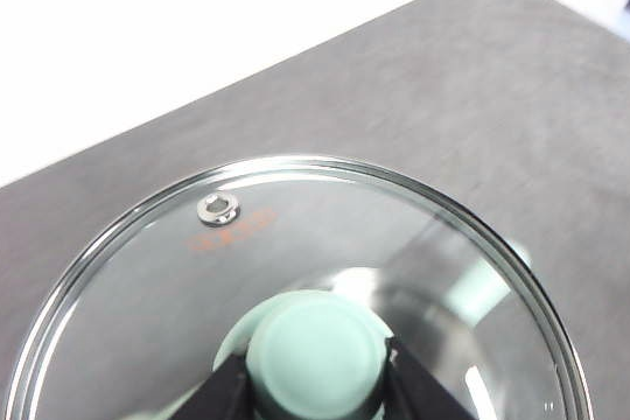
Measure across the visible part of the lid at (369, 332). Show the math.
True size ≈ 15.5 cm
Edges: (30, 332), (564, 332)
Apparent size = 564 − 30 = 534 px
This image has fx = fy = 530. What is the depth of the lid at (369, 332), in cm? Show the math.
Depth = focal length × true size / apparent size = 530 × 15.5 / 534 = 15.4 cm
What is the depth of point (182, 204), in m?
0.174
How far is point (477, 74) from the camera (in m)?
0.660
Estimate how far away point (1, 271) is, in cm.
47.2
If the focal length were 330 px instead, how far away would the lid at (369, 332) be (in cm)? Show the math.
Depth = focal length × true size / apparent size = 330 × 15.5 / 534 = 9.6 cm
